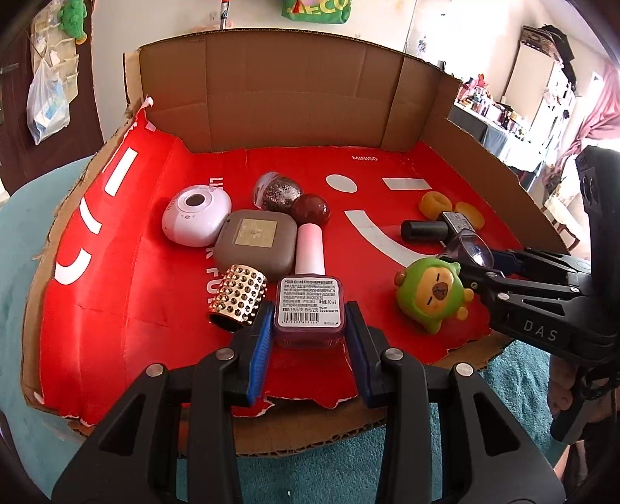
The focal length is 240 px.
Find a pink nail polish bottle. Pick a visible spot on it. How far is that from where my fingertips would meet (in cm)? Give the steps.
Where the fingertips would meet: pixel (307, 310), depth: about 13.1 cm
Pink nail polish bottle: pixel (309, 319), depth: about 10.6 cm
Forward = object depth - fingertip depth = 10.6 - 13.1 = -2.5 cm
Right of the fingertips: about 0.1 cm
Down from the fingertips: about -0.2 cm
Total distance = sqrt(forward^2 + right^2 + down^2) = sqrt((-2.5)^2 + 0.1^2 + (-0.2)^2) = 2.5 cm
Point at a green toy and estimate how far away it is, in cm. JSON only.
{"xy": [431, 293], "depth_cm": 11.9}
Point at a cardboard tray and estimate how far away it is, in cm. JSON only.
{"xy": [227, 90], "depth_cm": 19.2}
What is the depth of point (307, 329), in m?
0.103
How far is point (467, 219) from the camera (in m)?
0.191
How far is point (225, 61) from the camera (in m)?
0.167
